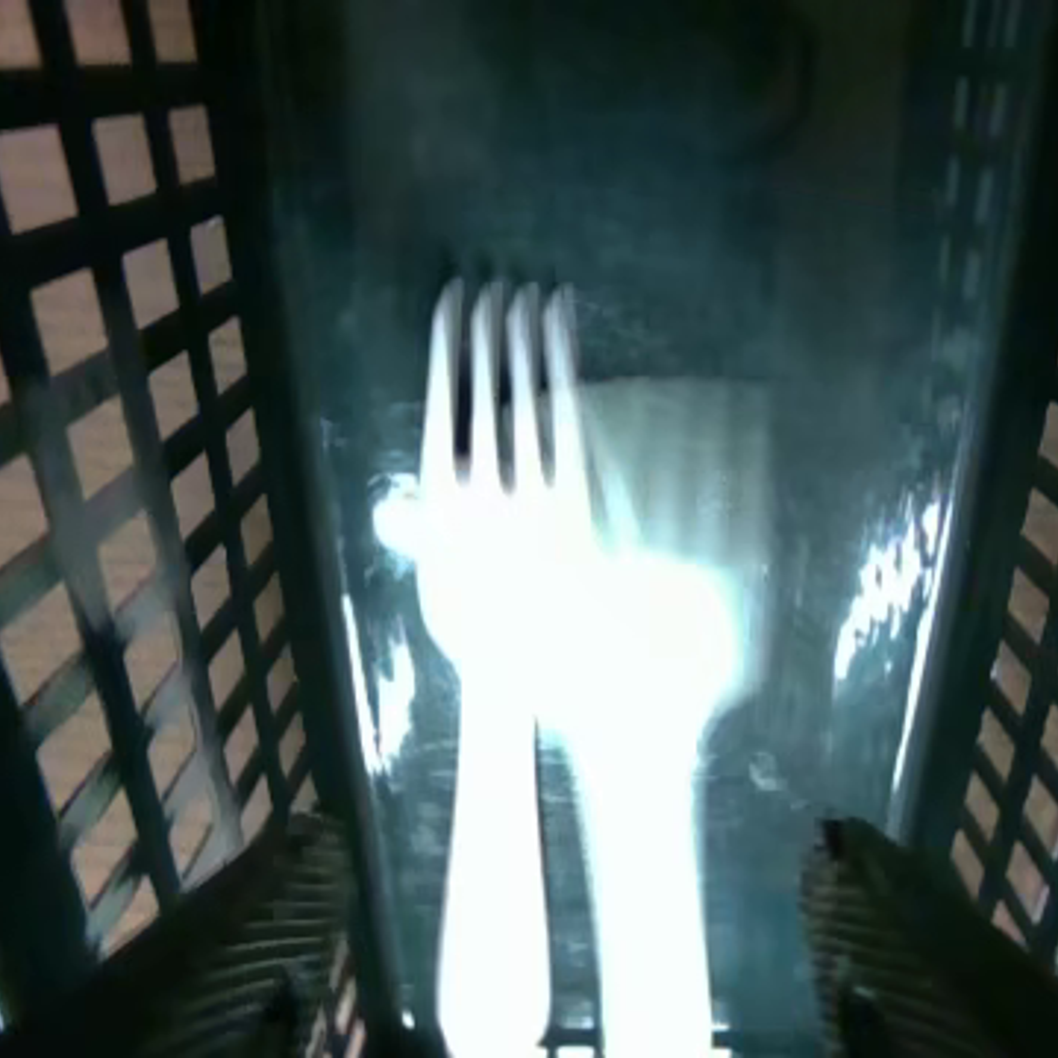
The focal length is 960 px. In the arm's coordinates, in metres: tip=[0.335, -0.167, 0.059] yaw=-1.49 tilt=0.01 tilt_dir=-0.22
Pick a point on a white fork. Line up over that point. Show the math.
White fork: pixel (506, 556)
Going straight down, the gripper lands at: (556, 585)
Error right in the picture ≈ -0.008 m
Error up in the picture ≈ 0.006 m
Picture right, in the arm's axes = (cos(yaw), sin(yaw)) = (cos(-1.49), sin(-1.49)) = (0.081, -0.997)
Picture up, in the arm's axes = (-sin(yaw), cos(yaw)) = (0.997, 0.081)
Move = error right × picture right + error up × picture up = -0.008 × (0.081, -0.997) + 0.006 × (0.997, 0.081) = (0.005, 0.008) m
Goal = tip + move = (0.335, -0.167) + (0.005, 0.008) = (0.340, -0.159) m
Length of the move = √(0.005² + 0.008²) = 0.009 m
Lined up before moving (within 0.02 m)? 0.009 < 0.02, so yes
